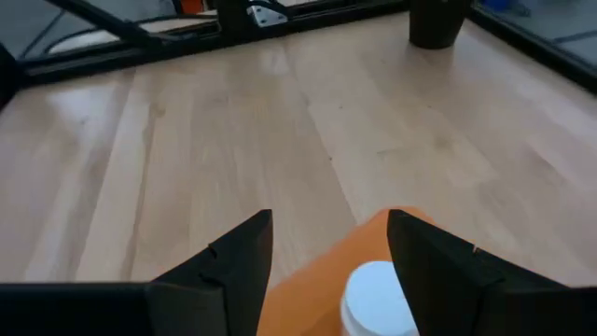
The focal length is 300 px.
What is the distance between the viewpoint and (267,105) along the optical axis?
0.378 metres

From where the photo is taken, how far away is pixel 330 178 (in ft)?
0.951

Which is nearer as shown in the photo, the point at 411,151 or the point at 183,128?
the point at 411,151

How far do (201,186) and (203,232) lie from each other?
5.4 cm

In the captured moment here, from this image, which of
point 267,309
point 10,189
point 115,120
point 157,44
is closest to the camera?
point 267,309

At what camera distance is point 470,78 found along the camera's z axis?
1.227 feet

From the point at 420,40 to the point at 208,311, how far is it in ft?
1.537

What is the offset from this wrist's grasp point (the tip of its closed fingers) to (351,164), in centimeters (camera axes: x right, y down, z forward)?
(4.0, -2.3, 19.0)

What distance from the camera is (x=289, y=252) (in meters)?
0.243

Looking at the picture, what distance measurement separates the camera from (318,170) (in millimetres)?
298

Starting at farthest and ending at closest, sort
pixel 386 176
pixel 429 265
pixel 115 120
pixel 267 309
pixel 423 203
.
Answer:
pixel 115 120 → pixel 386 176 → pixel 423 203 → pixel 267 309 → pixel 429 265

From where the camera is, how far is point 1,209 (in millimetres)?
303

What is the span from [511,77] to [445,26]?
105 mm

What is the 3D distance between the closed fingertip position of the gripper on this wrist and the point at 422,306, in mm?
40

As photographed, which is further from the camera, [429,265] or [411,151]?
[411,151]

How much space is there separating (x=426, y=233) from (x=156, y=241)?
0.800ft

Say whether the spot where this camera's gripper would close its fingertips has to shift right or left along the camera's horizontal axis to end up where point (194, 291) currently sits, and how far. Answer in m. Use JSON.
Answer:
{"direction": "left", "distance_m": 0.027}

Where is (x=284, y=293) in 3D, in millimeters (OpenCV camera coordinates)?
(-12, 91, 221)

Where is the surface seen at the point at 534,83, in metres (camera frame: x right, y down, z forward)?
(0.280, -0.102, 0.356)

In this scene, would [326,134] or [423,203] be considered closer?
[423,203]

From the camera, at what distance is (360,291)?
147mm

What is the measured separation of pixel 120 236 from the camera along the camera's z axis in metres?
0.268

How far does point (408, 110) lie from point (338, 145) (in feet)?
0.318

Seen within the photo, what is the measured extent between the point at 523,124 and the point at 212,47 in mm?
442

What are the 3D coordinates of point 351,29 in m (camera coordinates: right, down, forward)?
(0.084, -0.230, 0.494)

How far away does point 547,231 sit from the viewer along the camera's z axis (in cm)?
23.3

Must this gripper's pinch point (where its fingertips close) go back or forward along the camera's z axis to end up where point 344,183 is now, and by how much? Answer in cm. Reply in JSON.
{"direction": "forward", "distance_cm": 17.6}
